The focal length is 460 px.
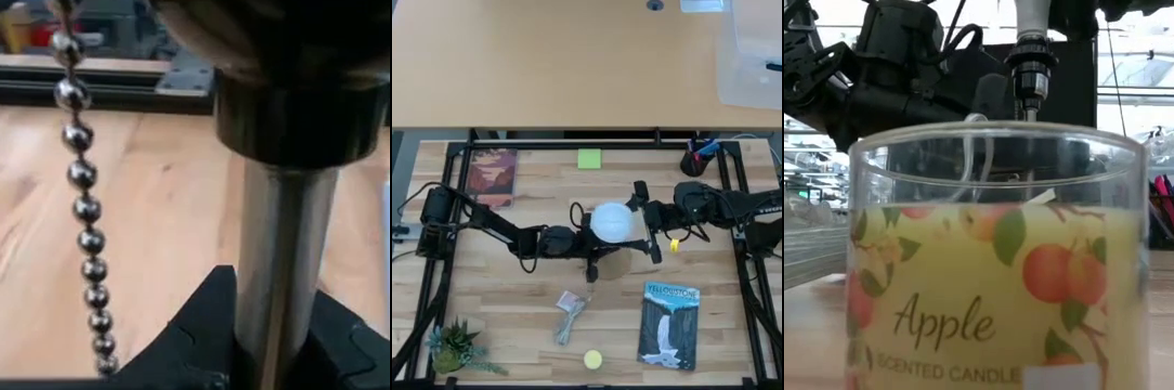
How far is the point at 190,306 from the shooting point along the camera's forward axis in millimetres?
81

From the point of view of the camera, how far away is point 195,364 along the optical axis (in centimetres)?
6.1

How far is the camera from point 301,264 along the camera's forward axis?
0.208 feet

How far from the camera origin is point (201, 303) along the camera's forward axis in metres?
0.082

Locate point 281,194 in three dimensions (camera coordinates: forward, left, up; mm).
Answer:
(60, -11, 0)

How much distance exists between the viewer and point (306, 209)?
0.198ft

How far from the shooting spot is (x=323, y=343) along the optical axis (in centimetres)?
6.7

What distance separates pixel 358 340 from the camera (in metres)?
0.068

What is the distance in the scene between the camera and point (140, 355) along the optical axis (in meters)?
0.065

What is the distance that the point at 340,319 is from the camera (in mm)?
75

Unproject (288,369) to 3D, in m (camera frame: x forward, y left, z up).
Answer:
(0.071, -0.015, -0.028)

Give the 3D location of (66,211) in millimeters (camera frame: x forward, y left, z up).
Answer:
(322, 89, -12)

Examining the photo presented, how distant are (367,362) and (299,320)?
1.1cm
